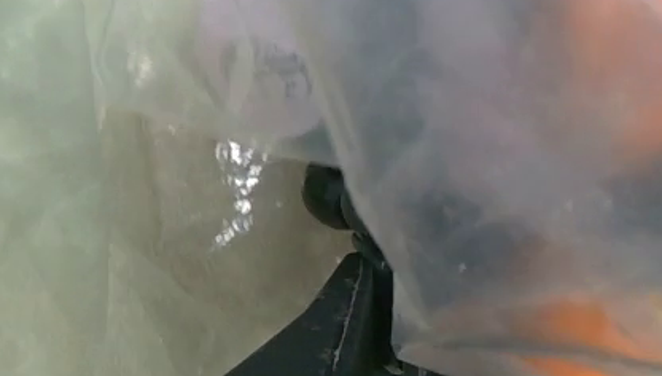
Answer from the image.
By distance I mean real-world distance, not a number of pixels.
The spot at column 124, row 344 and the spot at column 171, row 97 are 5.6 centimeters apart.
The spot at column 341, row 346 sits 9.4 centimeters from the camera.
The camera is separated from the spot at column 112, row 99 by 15.6 centimeters.
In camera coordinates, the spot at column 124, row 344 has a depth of 16.2 centimeters.
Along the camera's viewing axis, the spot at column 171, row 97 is 16.0 centimeters out.
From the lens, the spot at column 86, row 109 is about 15.5 centimeters away.
